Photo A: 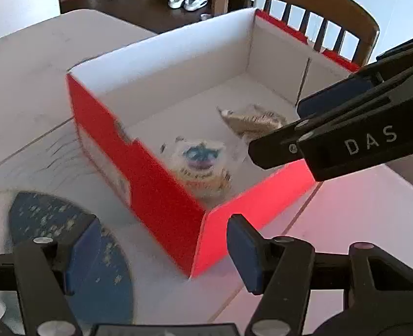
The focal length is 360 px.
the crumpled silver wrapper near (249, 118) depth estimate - 39.7cm.
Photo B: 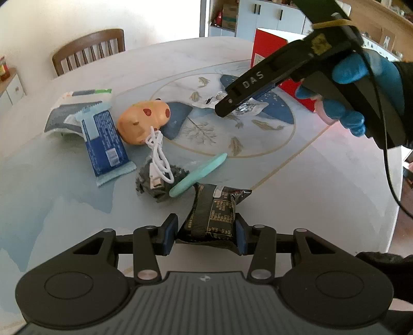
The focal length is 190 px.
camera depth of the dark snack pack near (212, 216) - 13.2cm.
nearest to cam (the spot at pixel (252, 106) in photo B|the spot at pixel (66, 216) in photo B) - The spot at pixel (66, 216) in photo B.
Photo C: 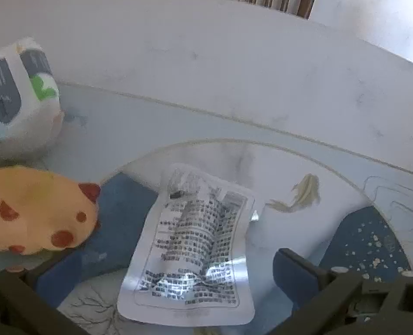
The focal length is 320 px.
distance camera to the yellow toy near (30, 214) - 13.9cm.
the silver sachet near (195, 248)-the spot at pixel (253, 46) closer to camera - The silver sachet near (195, 248).
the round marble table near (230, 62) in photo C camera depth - 32.7cm.
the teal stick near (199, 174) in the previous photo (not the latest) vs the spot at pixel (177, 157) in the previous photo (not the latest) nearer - The teal stick near (199, 174) in the previous photo (not the latest).
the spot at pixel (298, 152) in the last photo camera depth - 25.0cm.
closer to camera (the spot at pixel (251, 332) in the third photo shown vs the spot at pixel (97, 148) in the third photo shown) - The spot at pixel (251, 332) in the third photo shown.
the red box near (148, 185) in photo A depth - 28.8cm.
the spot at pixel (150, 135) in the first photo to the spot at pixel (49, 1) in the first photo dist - 111.8cm.
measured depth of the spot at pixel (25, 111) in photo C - 18.0cm.
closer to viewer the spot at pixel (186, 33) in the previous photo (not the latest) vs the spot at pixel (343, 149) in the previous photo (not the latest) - The spot at pixel (343, 149) in the previous photo (not the latest).
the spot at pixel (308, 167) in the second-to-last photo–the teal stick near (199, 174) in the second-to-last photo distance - 14.2cm.
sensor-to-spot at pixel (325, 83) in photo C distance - 32.8cm.
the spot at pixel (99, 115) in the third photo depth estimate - 24.8cm.
